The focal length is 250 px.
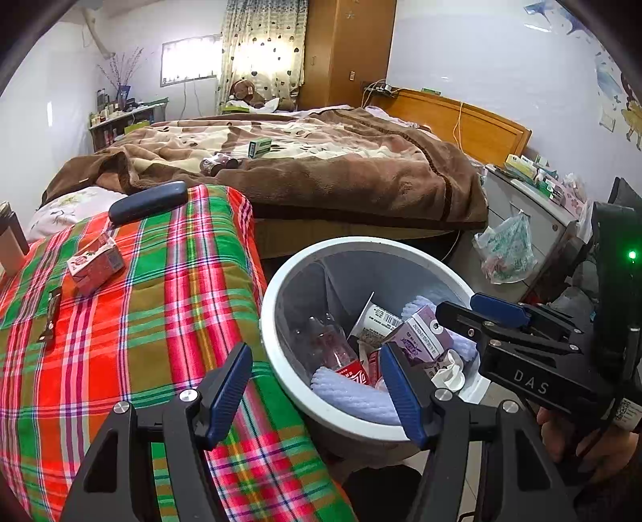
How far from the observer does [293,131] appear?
1100 mm

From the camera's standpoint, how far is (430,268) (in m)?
0.291

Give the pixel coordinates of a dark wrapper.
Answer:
(50, 317)

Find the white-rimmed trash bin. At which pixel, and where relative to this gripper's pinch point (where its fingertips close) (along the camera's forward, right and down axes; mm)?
(281,289), offset (108, -36, -27)

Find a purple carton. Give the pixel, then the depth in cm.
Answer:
(421, 337), 21.6 cm

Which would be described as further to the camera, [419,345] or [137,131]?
[137,131]

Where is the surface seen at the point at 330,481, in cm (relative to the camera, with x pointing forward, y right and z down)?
(13.0, 0.9, 13.9)

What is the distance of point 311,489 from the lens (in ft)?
0.380

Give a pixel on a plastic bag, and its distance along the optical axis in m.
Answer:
(506, 253), 0.688 m

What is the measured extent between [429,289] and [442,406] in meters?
0.256

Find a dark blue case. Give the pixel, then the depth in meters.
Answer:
(149, 201), 0.312 meters

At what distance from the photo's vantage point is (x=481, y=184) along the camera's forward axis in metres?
0.771

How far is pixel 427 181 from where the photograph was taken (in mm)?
741

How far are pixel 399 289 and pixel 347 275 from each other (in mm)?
74

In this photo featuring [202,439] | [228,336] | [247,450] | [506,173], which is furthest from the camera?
[506,173]

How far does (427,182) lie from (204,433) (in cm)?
87.9

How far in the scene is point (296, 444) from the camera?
0.140m

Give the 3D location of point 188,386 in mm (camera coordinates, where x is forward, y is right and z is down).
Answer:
(154, -97, 78)

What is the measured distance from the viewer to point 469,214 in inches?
30.91

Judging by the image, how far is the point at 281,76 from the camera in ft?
6.110

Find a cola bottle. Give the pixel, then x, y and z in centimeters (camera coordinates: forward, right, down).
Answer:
[341,357], at (25.2, 2.5, 8.0)

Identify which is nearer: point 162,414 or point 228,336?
point 162,414

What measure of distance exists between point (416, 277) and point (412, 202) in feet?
1.656
